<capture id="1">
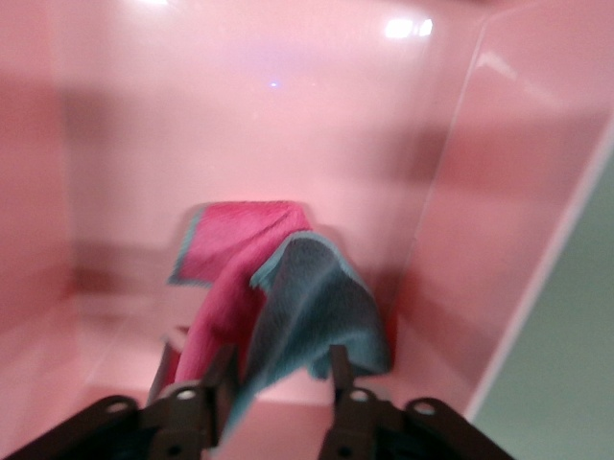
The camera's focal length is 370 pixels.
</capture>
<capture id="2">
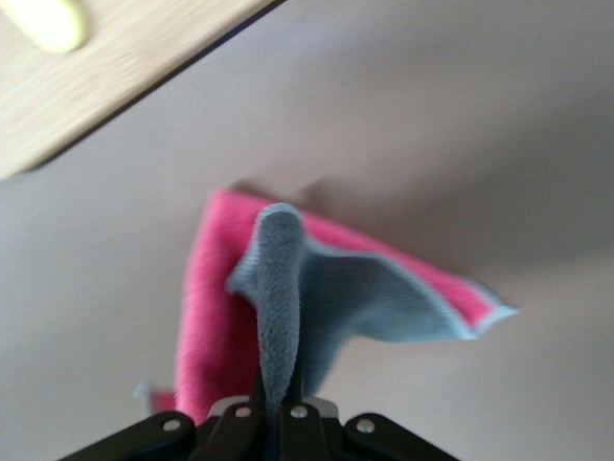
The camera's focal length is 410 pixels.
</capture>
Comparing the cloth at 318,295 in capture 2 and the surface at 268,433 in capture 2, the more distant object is the cloth at 318,295 in capture 2.
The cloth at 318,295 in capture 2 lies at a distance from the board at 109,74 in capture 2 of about 13.7 cm.
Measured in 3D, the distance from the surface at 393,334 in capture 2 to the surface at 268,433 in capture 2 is 11.7 cm.
